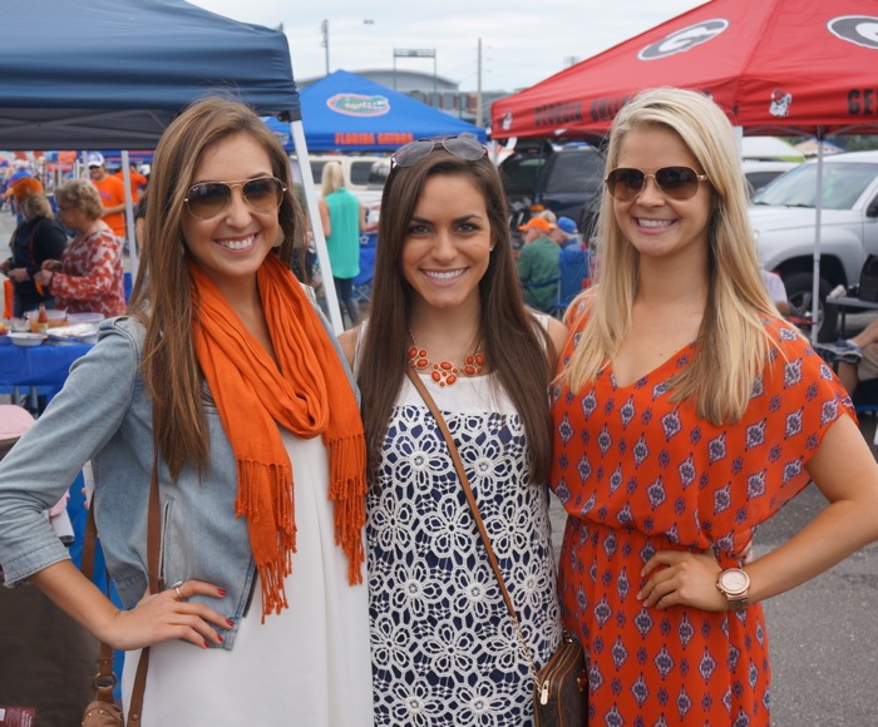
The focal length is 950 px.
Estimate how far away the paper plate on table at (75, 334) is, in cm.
614.1
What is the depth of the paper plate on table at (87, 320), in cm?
677.5
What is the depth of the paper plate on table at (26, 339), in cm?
589.8
